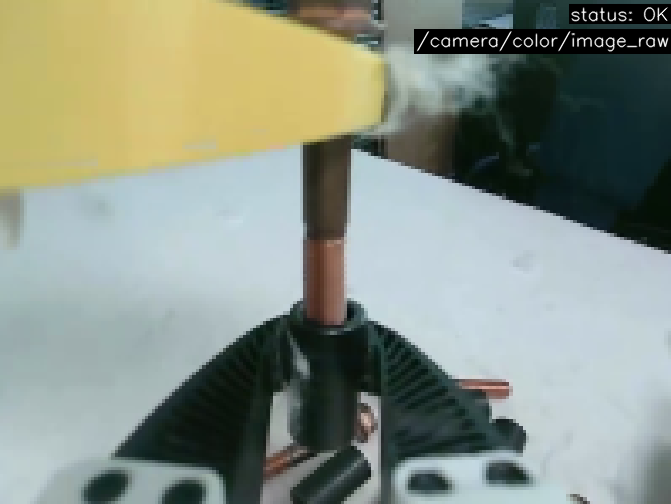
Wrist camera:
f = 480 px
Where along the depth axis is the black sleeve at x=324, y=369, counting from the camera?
12 cm.

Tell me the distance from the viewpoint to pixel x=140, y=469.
7 cm.

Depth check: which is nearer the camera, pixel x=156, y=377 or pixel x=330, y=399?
Pixel x=330, y=399.

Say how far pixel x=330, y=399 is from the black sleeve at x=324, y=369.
1 cm.

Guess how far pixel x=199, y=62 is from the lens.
5 cm.

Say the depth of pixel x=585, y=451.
24 cm.

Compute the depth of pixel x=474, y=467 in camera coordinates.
8 cm.

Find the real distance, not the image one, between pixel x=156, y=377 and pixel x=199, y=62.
25 cm.

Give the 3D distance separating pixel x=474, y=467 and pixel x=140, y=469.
5 cm.

